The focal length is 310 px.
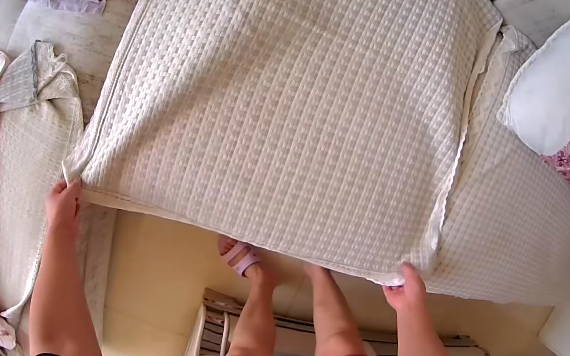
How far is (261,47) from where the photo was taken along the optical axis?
477 millimetres

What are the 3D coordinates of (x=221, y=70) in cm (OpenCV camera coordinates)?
(-10.3, -17.3, 47.3)

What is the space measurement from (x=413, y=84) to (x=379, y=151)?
0.149 meters

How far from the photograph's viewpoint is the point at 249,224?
0.559m

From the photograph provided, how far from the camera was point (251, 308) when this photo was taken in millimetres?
806

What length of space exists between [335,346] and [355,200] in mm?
343

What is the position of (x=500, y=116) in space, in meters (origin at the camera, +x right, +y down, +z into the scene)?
(0.507, -0.142, 0.591)

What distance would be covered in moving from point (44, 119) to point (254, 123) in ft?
1.384

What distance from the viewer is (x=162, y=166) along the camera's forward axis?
50.9 cm

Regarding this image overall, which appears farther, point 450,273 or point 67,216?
point 450,273

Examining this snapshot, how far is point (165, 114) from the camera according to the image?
0.474 m

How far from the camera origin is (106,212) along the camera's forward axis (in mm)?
771

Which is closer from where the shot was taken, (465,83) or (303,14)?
(303,14)

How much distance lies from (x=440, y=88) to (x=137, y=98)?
1.828 feet

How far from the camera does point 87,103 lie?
19.40 inches

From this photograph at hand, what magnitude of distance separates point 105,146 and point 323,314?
65.8cm

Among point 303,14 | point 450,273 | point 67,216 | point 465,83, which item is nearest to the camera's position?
point 67,216

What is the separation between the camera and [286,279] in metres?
1.077

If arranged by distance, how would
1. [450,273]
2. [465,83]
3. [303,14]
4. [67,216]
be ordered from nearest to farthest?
[67,216] → [303,14] → [465,83] → [450,273]

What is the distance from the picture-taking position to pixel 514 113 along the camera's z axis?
56.7cm

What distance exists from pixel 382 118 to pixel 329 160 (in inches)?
5.18

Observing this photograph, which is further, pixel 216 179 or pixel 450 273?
pixel 450 273

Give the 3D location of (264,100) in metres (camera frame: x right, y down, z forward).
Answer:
(-0.034, -0.132, 0.515)
